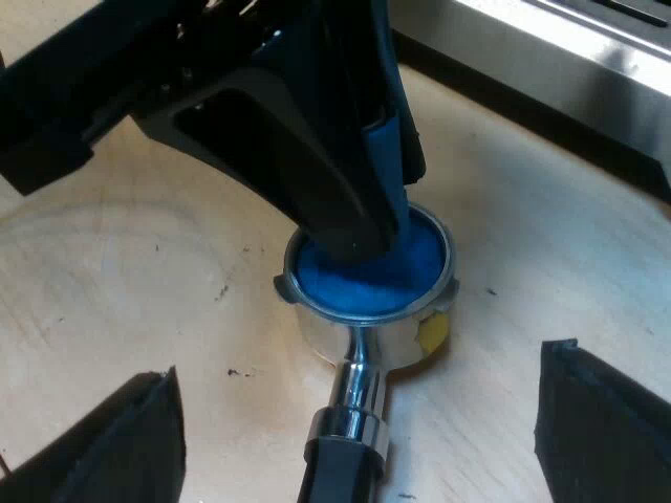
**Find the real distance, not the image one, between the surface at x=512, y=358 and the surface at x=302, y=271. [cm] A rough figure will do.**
8 centimetres.

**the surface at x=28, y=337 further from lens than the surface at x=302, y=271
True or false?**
True.

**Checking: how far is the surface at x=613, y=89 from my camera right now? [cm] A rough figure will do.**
25 centimetres.

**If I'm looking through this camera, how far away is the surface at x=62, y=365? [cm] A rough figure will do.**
26 centimetres.

